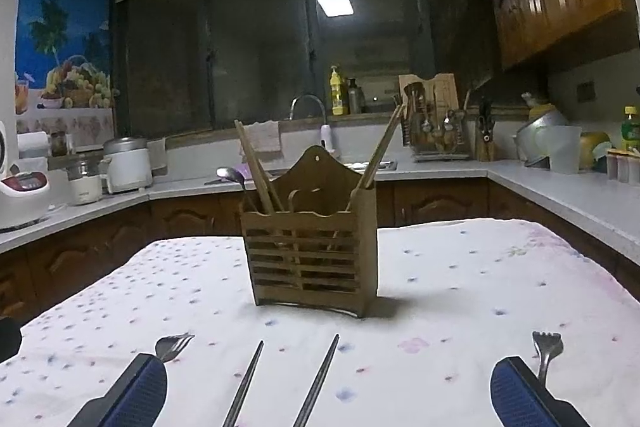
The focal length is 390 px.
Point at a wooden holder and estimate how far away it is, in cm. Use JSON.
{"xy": [316, 257], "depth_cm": 42.4}
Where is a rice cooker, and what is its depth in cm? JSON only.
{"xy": [126, 168], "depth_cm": 174.6}
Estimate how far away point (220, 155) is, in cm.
207.6
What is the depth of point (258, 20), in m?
2.02
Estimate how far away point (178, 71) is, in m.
2.16
